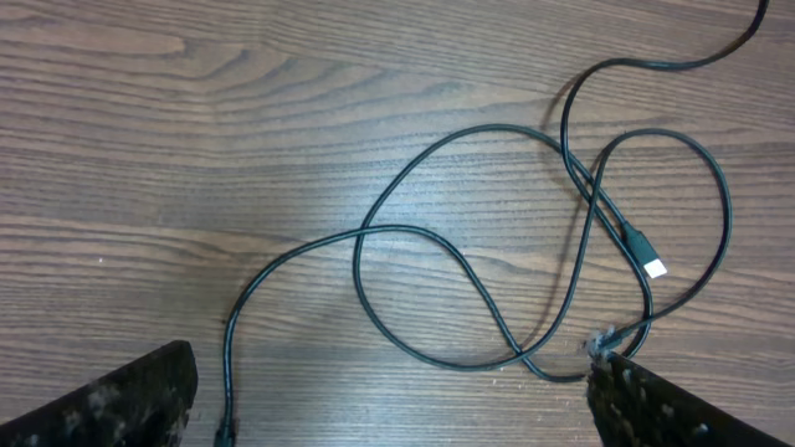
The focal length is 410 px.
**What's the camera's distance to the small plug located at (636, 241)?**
30.5 cm

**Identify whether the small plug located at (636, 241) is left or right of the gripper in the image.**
right

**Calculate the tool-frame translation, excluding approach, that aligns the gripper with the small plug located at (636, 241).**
right by 18.1 cm, then down by 7.4 cm

